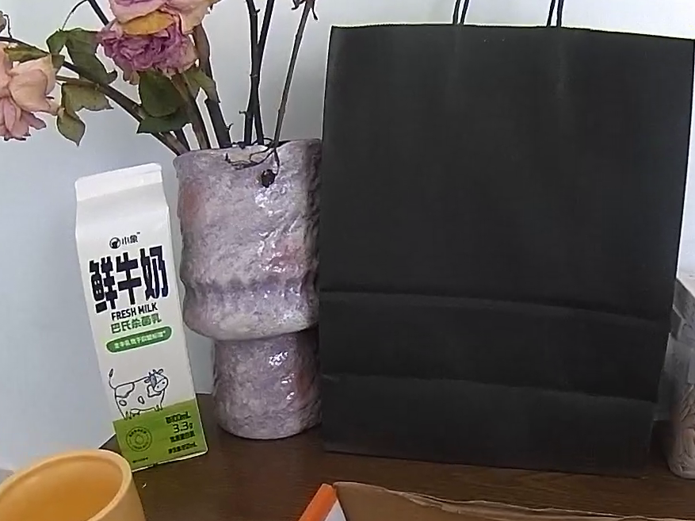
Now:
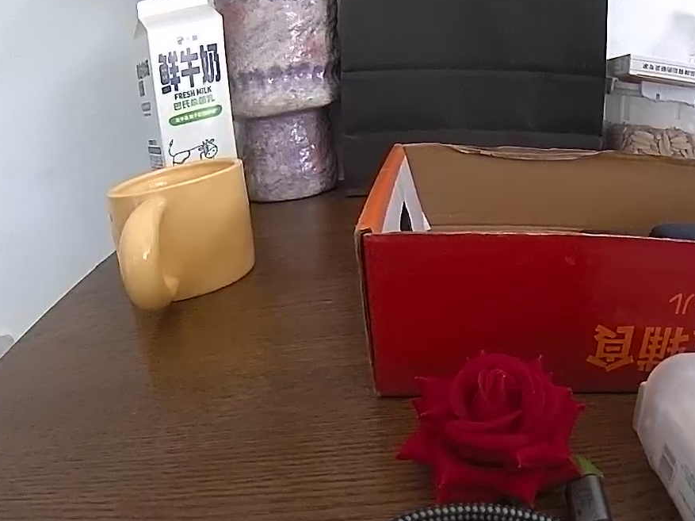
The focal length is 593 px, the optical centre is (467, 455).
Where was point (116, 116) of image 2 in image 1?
hidden
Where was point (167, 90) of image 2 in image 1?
[102, 308]
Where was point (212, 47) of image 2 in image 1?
[156, 251]
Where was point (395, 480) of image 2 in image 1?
out of view
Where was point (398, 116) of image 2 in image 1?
[388, 357]
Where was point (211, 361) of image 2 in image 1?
out of view
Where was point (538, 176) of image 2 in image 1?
out of view
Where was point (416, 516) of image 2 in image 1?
out of view
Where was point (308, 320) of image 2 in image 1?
out of view
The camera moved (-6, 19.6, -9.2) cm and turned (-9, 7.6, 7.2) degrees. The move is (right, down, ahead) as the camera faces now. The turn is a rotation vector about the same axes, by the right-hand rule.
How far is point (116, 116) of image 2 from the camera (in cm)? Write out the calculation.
Match in image 1: hidden, so can't triangulate
Depth by eye ≈ 53.4 cm
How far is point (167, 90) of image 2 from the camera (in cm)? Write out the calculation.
Match in image 1: (102, 308)
Lens distortion: too large to triangulate
Depth by eye ≈ 39.5 cm
